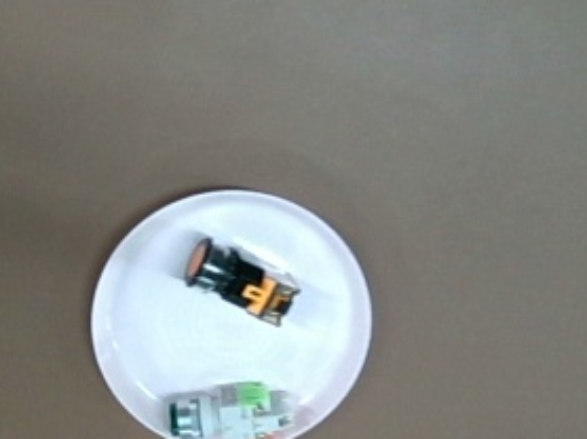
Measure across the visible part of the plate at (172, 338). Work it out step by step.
Physical span ≈ 18.6 cm
Opposite edges: (91, 320), (370, 320)
Span in pixels = 370 − 91 = 279 px
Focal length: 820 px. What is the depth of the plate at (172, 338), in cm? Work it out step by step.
Distance = focal length × physical span / span in pixels = 820 × 18.6 / 279 = 54.7 cm
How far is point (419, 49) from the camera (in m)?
0.507
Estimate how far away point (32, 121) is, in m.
0.521
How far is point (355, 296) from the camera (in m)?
0.546
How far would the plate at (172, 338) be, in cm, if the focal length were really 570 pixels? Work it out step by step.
Distance = focal length × physical span / span in pixels = 570 × 18.6 / 279 = 38.0 cm
